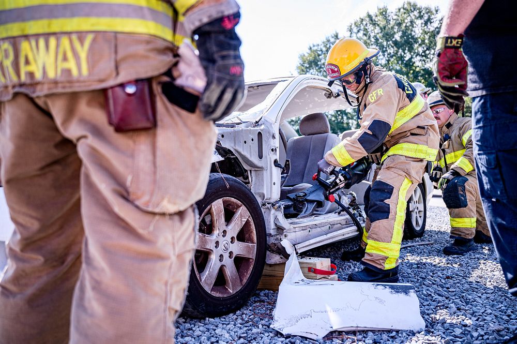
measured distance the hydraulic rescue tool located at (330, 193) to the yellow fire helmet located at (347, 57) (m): 0.85
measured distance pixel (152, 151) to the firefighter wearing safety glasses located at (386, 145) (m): 2.28
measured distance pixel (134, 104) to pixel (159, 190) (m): 0.27
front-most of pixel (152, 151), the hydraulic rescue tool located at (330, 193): pixel (152, 151)
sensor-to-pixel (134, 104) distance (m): 1.85
